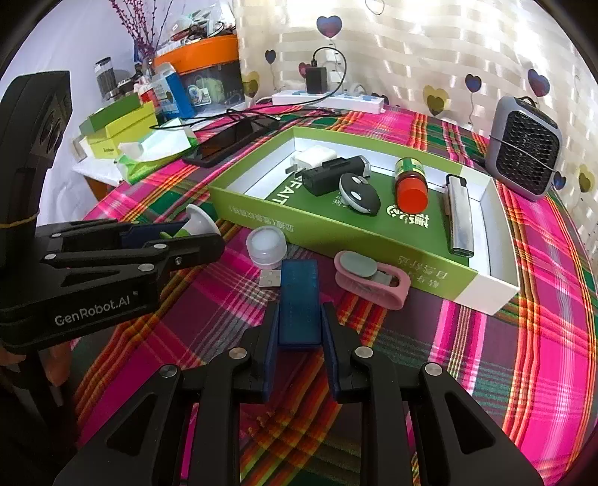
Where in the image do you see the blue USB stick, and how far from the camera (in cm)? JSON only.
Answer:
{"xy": [299, 299], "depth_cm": 11.8}

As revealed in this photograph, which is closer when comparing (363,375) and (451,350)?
(363,375)

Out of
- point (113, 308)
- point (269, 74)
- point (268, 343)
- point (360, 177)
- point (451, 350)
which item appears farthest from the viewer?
point (269, 74)

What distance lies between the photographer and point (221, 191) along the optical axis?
0.168 meters

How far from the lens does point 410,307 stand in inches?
5.15

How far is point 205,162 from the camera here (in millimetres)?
268

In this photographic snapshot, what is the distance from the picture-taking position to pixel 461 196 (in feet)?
0.515

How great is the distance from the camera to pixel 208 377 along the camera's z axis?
62 millimetres

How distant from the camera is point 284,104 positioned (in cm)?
45.0

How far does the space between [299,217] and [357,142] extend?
144 mm

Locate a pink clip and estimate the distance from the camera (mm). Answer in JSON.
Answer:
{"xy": [370, 278], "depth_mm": 127}

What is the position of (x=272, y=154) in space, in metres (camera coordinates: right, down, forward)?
(-0.027, -0.105, 0.237)

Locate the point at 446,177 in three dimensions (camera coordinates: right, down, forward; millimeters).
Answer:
(136, -66, 170)

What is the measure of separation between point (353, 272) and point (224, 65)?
0.581 m

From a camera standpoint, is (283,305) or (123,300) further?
(283,305)

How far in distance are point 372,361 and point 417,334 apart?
0.225ft

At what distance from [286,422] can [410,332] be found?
8.7cm

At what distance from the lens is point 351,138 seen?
227 millimetres

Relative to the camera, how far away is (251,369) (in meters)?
0.072
